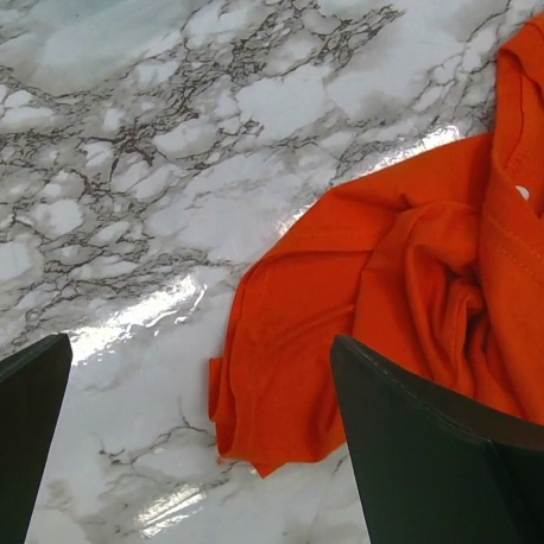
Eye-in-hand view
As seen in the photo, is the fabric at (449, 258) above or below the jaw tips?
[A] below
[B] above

[B]

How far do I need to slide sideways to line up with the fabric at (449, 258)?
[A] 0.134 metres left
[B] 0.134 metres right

[B]

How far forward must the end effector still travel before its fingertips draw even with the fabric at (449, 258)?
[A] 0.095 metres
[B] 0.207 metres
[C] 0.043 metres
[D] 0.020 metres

[A]

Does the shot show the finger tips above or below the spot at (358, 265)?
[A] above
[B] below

[B]

